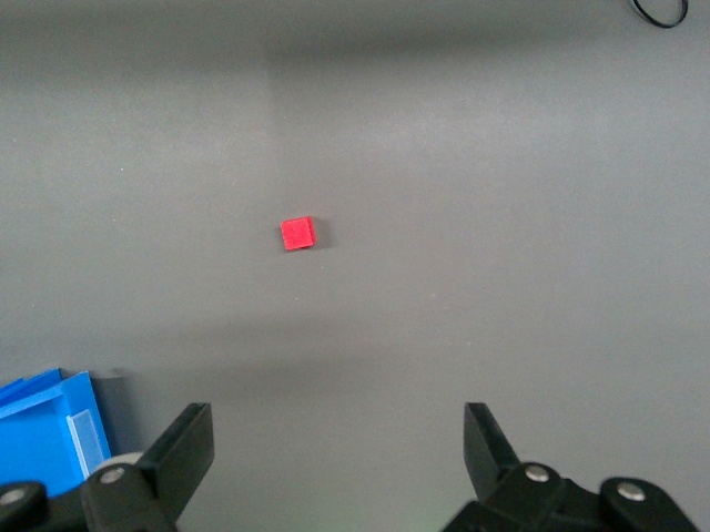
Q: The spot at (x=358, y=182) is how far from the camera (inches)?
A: The camera is 22.5 in from the spot at (x=358, y=182).
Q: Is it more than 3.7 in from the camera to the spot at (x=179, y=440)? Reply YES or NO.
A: YES.
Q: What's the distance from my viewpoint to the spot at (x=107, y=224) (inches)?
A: The depth is 23.3 in.
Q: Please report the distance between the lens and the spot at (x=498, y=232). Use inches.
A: It's about 22.7 in away.
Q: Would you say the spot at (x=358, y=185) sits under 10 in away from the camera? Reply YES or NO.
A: NO.
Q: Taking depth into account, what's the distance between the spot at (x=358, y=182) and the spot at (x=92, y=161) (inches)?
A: 14.3 in or so.
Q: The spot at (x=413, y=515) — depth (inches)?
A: 25.5 in, roughly.
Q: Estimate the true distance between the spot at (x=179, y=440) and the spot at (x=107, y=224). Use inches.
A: That's roughly 22.2 in.
